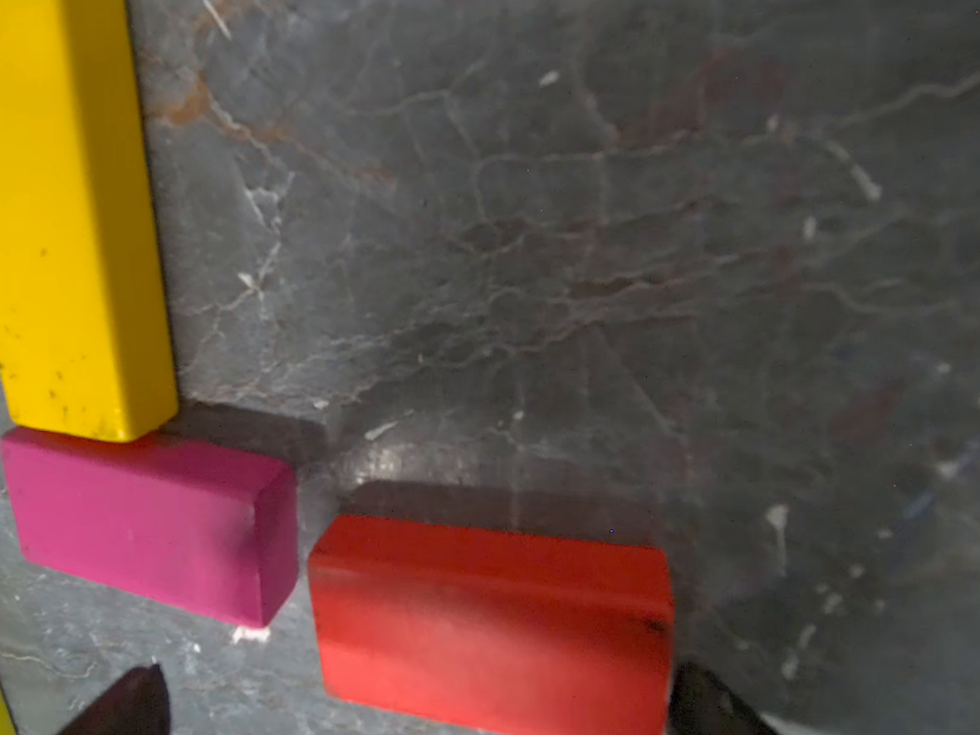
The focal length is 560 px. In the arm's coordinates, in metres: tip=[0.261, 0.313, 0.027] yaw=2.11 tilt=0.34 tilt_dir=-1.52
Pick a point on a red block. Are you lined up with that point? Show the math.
Red block: at (490, 633)
Spot straight below the gripper: (440, 686)
Gap right in the picture: about 0.009 m
Gap up in the picture: about 0.012 m
Picture right, in the arm's axes = (cos(yaw), sin(yaw)) = (cos(2.11), sin(2.11)) = (-0.513, 0.858)
Picture up, in the arm's axes = (-sin(yaw), cos(yaw)) = (-0.858, -0.513)
Move = gap right * picture right + gap up * picture up = 0.009 * (-0.513, 0.858) + 0.012 * (-0.858, -0.513) = (-0.015, 0.002) m
New position = tip + move = (0.261, 0.313) + (-0.015, 0.002) = (0.246, 0.315) m
Length of the move = sqrt((-0.015)^2 + 0.002^2) = 0.015 m
Lined up (within 0.02 m)? 0.015 < 0.02, so yes
